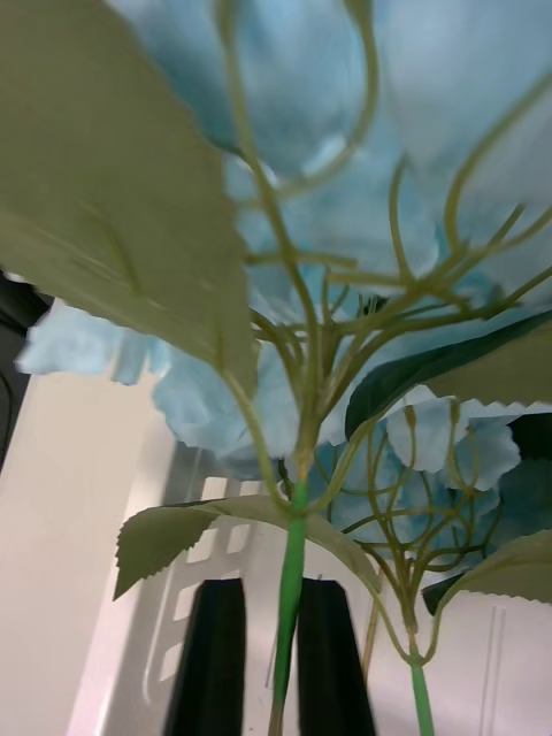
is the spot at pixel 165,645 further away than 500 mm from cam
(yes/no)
no
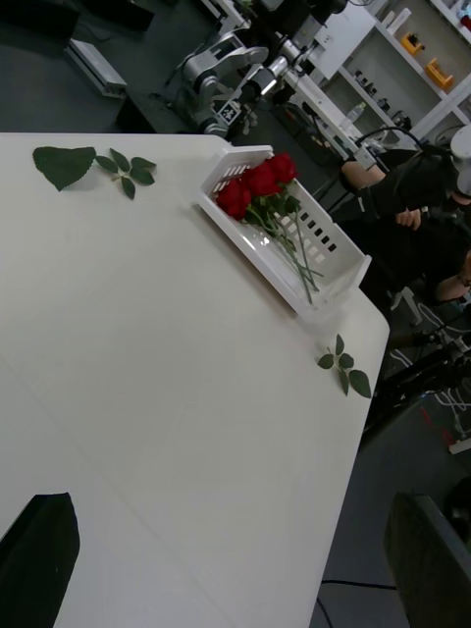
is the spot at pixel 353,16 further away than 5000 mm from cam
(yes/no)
no
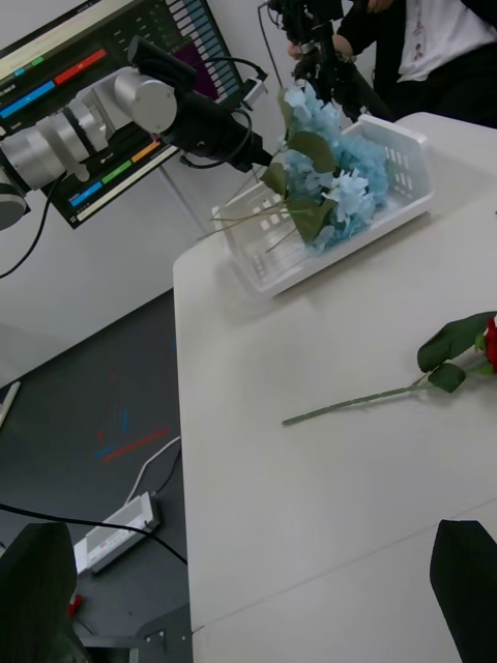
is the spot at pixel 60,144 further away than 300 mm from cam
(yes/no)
yes
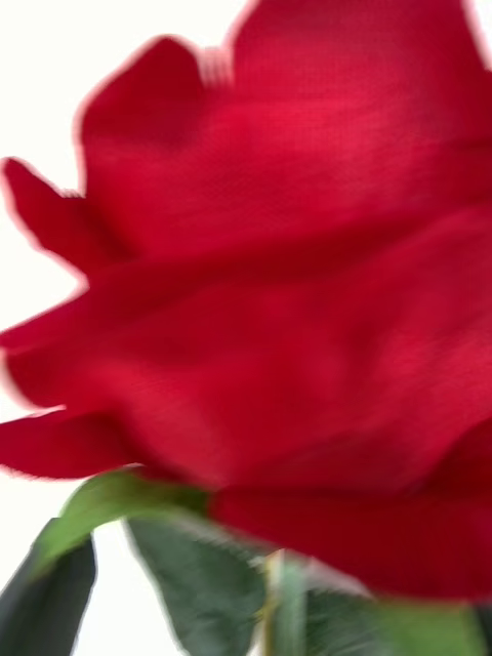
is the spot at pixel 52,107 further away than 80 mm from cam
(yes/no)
yes
